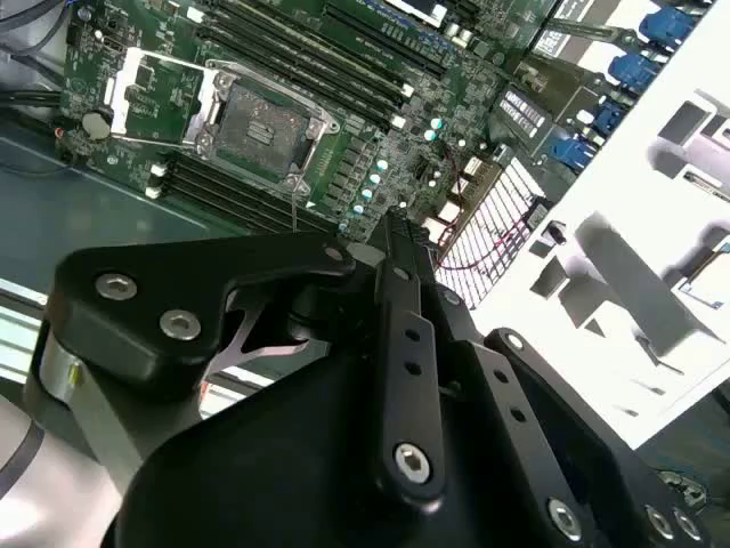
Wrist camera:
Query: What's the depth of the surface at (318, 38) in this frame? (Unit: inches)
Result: Depth: 11.9 inches.
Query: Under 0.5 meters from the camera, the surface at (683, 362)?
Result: Yes.
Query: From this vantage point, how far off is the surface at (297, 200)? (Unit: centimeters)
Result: It's 36.7 centimeters away.
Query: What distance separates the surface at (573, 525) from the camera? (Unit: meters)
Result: About 0.064 meters.
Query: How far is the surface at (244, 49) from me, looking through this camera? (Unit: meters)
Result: Around 0.307 meters.
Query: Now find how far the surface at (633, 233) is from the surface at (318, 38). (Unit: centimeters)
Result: Close to 30.2 centimeters.
